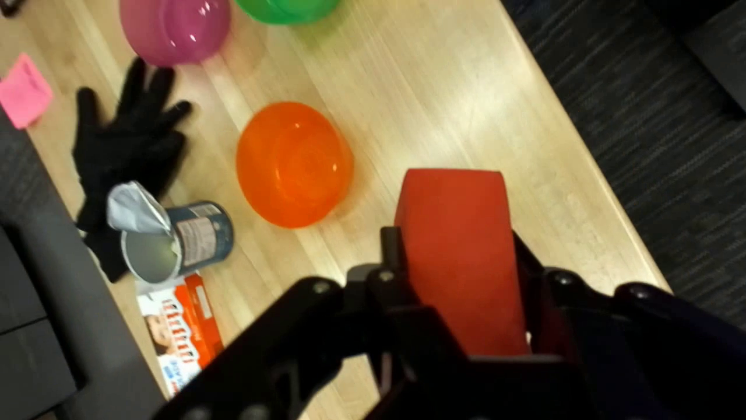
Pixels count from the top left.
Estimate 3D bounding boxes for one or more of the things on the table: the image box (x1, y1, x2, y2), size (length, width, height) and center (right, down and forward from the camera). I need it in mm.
- open tin can: [121, 201, 234, 283]; [80, 71, 89]; [-211, 34, 479] mm
- orange bowl: [236, 102, 354, 228]; [117, 116, 38]; [-81, -47, 444] mm

